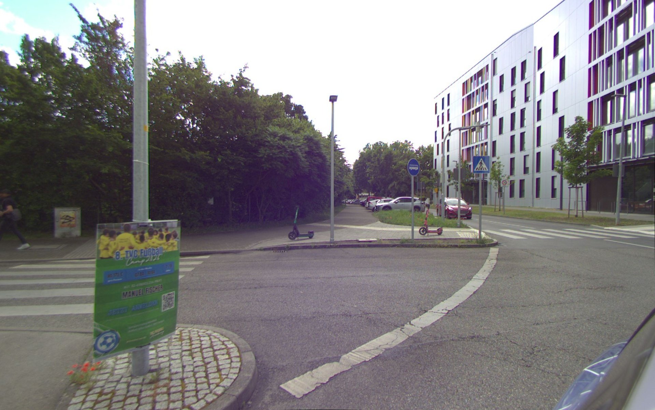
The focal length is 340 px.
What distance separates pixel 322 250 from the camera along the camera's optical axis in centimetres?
1085

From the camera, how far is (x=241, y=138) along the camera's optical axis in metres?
17.0

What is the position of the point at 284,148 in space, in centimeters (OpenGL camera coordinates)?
(-187, 247, -1639)

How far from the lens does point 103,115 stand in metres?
13.3

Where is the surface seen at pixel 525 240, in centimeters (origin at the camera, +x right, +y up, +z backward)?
(718, -133, -1201)

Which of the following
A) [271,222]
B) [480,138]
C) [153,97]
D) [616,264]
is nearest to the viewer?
[153,97]

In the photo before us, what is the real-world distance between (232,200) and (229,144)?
171 inches

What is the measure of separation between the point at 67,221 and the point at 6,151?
298 cm

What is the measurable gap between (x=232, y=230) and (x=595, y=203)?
3028 cm

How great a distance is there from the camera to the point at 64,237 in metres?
12.8

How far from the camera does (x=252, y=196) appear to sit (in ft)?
68.6

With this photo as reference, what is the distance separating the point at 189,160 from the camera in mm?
15549

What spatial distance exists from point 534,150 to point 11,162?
4558 centimetres

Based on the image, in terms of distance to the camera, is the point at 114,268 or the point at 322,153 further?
the point at 322,153

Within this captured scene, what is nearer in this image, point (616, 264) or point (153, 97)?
point (153, 97)

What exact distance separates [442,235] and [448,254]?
3.83 m

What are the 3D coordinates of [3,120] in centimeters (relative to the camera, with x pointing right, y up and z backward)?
(-1090, 263, -1155)

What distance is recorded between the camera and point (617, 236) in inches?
489

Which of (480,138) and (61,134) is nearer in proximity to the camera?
(61,134)

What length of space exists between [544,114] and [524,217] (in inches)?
755

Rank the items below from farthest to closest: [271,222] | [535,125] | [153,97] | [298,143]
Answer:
[535,125]
[271,222]
[298,143]
[153,97]

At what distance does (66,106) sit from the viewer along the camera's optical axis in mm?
12382

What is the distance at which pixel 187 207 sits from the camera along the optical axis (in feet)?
56.1
